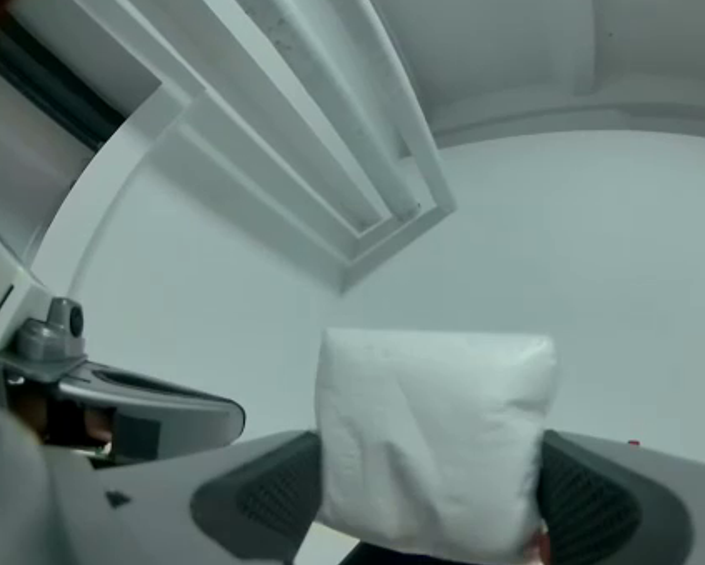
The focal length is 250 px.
(1) Is the point at column 492, row 140 set back farther from the camera than the point at column 619, row 355? Reply YES or NO.
Solution: YES
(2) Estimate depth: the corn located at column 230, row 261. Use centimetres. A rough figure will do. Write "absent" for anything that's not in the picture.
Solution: absent
(3) Now find how far the point at column 252, row 187 is from the tissue located at column 434, row 435. Use centimetres. A rough figure will do. Write "absent" for anything that's not in the picture.
Solution: 105 cm
(4) Please compute the straight-line distance between the point at column 505, row 295 and the point at column 535, row 272. Use centimetres. A rough figure will do.
Solution: 14 cm
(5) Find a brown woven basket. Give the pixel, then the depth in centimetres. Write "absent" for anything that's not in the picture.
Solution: absent
